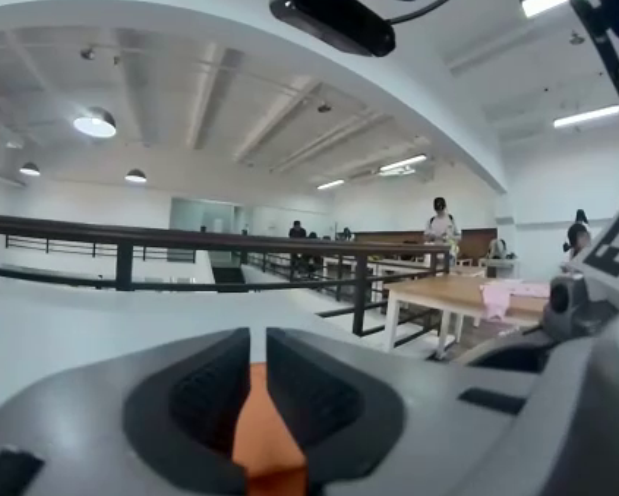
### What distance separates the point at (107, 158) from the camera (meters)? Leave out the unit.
4.0

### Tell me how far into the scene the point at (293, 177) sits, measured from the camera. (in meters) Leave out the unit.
6.2

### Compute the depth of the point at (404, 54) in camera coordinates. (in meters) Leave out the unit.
1.8

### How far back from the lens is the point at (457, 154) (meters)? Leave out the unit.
2.6

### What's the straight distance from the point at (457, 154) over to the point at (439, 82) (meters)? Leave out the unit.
0.9

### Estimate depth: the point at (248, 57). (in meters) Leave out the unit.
2.5

